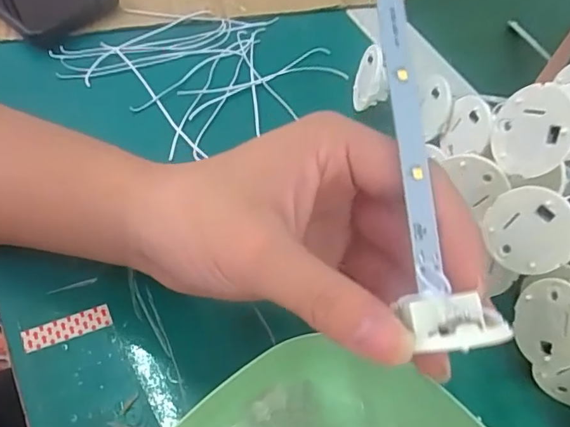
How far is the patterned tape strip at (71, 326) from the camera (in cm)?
25.3
